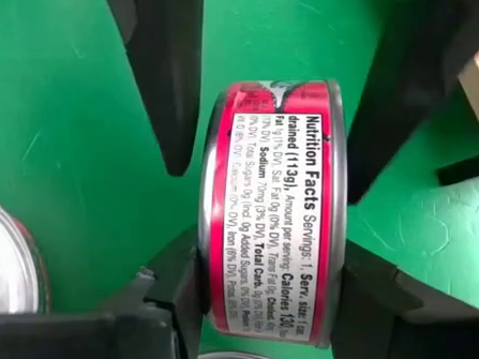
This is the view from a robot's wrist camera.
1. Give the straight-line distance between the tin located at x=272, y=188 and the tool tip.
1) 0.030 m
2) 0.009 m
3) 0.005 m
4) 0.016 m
1
